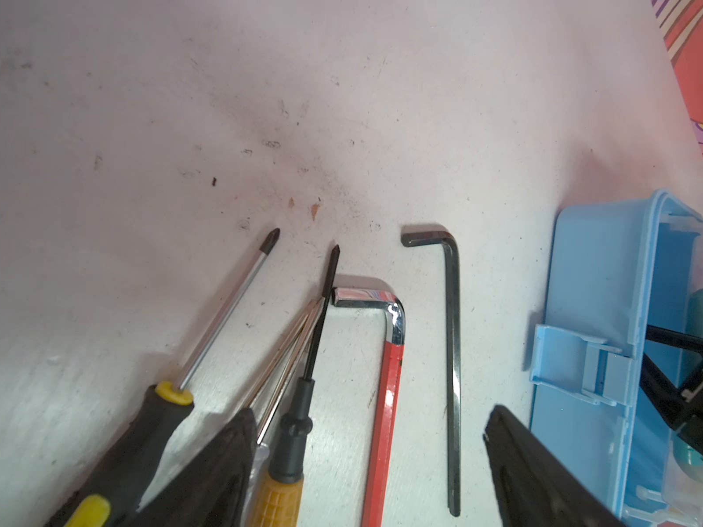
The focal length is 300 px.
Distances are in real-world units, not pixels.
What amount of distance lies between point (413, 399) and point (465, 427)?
6.4cm

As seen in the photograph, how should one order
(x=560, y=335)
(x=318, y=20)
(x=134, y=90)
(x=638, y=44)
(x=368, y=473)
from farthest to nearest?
1. (x=638, y=44)
2. (x=560, y=335)
3. (x=368, y=473)
4. (x=318, y=20)
5. (x=134, y=90)

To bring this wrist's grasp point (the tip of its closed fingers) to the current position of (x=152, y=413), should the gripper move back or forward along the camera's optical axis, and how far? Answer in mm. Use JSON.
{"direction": "forward", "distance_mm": 22}

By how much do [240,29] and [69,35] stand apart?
0.193ft

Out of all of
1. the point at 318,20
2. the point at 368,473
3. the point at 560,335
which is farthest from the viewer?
the point at 560,335

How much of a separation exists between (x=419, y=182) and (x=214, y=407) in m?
0.159

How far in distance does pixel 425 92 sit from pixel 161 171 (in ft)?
0.493

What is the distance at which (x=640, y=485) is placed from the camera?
0.848 feet

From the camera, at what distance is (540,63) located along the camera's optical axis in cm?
23.4

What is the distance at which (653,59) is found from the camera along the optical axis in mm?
345

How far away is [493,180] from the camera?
218 mm

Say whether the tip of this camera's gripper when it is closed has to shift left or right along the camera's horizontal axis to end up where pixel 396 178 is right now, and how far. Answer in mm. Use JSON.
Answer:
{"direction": "right", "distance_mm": 22}

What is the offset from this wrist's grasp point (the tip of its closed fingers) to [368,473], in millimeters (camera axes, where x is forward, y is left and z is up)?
(90, -6, -72)

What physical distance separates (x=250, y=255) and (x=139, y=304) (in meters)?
0.046

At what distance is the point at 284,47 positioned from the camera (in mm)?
140

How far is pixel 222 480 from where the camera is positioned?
78mm

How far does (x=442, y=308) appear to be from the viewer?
0.667 feet

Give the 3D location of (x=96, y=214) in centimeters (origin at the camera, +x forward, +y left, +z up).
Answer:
(11.5, 9.4, 1.7)

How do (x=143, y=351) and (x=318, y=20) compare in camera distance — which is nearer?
(x=143, y=351)

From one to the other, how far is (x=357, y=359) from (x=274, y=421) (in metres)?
0.052

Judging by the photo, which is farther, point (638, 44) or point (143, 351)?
point (638, 44)

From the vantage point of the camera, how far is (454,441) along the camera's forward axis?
215mm

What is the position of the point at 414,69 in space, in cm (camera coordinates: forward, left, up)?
(17.5, -3.9, 11.1)

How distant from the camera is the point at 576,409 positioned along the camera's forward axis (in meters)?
0.230

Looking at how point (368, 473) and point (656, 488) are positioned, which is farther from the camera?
point (656, 488)

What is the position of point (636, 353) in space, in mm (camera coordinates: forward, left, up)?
(201, -207, -61)

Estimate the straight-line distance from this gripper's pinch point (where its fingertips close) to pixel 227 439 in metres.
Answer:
0.041
